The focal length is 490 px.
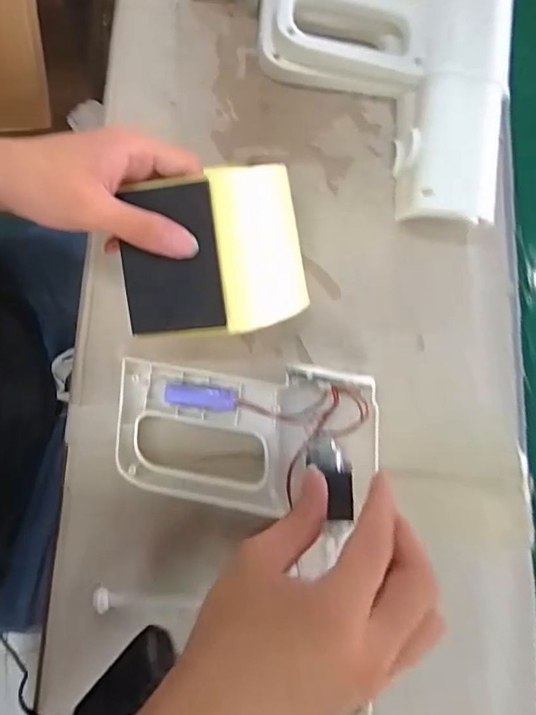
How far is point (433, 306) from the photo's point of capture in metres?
0.426

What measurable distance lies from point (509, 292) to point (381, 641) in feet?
0.915

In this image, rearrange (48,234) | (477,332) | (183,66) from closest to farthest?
(183,66), (477,332), (48,234)

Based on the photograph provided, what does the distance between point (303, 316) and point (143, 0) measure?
12.14 inches

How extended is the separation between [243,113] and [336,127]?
0.262 ft

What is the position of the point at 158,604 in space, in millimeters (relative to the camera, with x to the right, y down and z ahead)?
(-82, 159, 382)

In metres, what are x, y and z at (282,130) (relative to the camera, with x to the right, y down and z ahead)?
(0.012, -0.196, 0.395)

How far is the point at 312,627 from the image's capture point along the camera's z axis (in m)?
0.276

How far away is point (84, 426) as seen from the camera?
15.15 inches

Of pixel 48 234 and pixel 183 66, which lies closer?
pixel 183 66

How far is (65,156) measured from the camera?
0.244m

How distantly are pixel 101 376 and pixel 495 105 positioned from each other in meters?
0.355

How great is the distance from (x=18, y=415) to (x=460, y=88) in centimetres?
47.9

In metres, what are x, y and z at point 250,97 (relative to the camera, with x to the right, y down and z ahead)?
(-0.014, -0.226, 0.388)

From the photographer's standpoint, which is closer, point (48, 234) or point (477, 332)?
point (477, 332)

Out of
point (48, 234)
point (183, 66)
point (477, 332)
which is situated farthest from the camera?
point (48, 234)

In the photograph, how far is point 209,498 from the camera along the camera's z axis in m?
0.376

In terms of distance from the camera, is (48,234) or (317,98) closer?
(317,98)

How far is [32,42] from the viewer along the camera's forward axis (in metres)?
0.335

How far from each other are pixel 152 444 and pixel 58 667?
15.9cm

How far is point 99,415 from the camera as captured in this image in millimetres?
385

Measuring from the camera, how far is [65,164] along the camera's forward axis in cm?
24.3

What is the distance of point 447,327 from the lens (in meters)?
0.431
